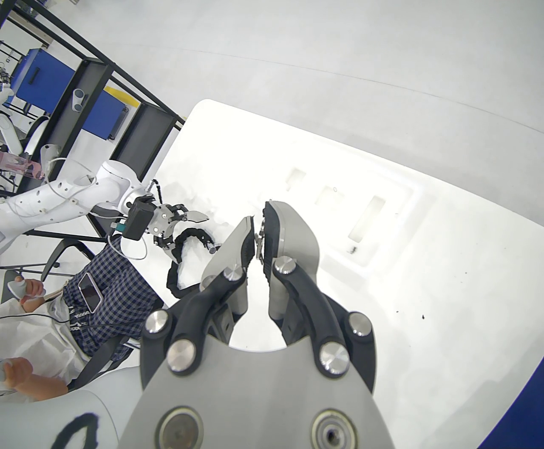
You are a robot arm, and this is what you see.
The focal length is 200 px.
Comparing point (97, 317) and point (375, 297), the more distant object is point (97, 317).
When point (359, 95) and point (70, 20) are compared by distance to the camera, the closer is point (359, 95).
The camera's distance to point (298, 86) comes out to 130 centimetres.
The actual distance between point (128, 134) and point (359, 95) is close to 139 centimetres.
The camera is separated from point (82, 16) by 307 centimetres.
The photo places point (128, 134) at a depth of 120 centimetres.
